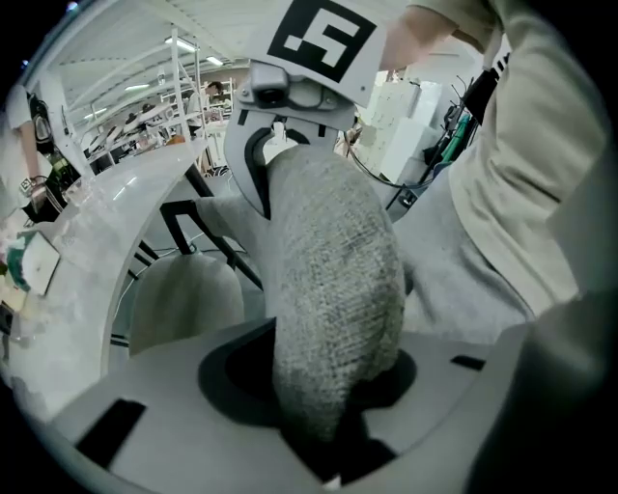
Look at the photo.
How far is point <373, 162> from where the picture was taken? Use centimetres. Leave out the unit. 237
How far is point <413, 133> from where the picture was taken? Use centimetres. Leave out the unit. 144
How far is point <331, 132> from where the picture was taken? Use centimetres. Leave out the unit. 12
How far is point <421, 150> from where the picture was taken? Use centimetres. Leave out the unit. 150
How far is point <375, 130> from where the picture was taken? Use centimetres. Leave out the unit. 210
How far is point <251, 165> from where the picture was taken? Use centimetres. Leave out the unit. 13
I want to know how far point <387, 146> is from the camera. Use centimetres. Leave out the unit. 194
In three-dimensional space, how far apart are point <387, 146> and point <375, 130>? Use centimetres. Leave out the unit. 50
